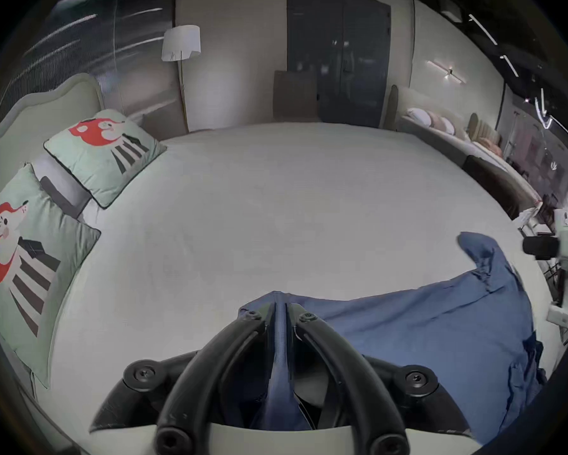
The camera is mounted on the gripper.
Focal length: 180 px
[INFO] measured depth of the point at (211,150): 57.6cm
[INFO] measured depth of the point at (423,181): 43.5cm
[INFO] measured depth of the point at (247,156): 51.6cm
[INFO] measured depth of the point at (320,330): 7.5cm
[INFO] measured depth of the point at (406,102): 176.7cm
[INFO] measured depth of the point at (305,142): 60.3cm
